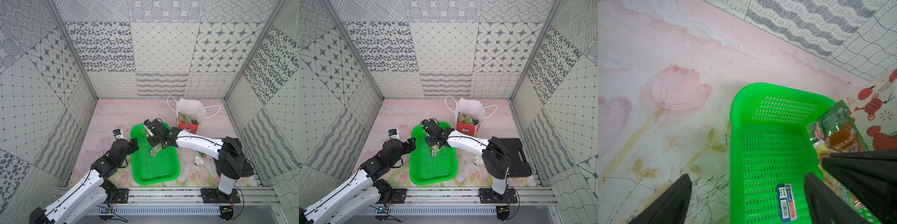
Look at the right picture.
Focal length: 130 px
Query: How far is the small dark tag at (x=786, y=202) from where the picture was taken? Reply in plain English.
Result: The small dark tag at (x=786, y=202) sits 23.6cm from the camera.
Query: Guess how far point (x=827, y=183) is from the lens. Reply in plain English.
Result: From where the picture was taken, point (x=827, y=183) is about 18.7cm away.
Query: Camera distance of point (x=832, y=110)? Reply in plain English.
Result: From where the picture was taken, point (x=832, y=110) is about 20.5cm away.
